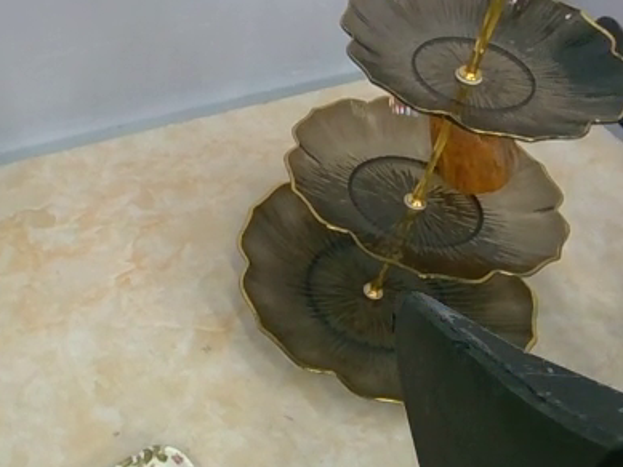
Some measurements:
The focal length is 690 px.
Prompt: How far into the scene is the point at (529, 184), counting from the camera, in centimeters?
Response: 55.5

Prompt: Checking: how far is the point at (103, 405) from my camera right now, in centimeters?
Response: 50.3

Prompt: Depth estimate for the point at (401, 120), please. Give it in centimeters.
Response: 57.0

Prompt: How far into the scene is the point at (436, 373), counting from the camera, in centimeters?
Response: 12.8

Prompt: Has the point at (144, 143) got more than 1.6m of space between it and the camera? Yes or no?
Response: No.

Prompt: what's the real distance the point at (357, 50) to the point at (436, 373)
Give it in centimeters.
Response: 31.9

